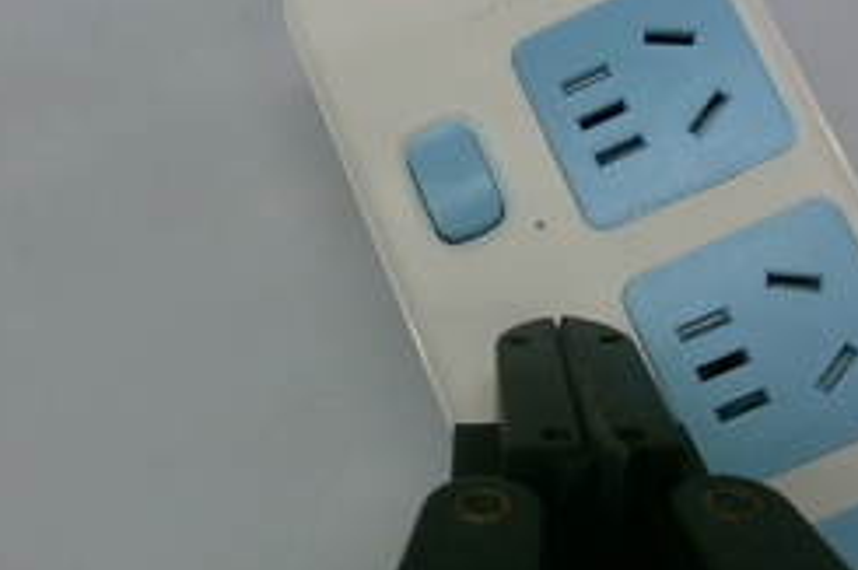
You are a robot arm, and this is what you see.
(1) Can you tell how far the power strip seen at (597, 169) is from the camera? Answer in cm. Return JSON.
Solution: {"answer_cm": 11.5}
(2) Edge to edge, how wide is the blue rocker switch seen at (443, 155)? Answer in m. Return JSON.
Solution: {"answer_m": 0.011}
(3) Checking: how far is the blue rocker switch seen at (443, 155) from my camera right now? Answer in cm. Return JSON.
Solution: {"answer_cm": 11.8}
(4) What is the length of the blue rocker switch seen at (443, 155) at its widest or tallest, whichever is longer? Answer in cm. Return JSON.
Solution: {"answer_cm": 1.8}
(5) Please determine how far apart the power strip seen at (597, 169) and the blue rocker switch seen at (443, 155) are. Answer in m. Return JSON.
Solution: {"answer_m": 0.024}
